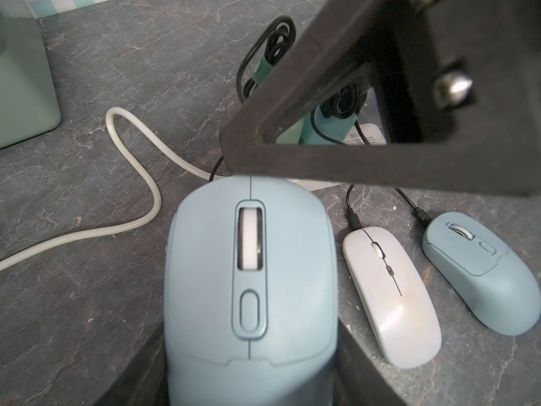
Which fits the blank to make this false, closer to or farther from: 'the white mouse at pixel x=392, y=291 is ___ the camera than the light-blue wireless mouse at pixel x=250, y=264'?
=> closer to
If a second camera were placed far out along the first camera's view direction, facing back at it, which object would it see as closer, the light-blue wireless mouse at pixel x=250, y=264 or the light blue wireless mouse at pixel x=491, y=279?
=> the light blue wireless mouse
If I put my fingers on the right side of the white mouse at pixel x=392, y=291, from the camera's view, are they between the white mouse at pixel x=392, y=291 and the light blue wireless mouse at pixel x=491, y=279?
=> yes
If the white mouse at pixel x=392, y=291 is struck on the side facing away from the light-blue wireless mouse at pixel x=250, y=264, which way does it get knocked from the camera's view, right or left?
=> left
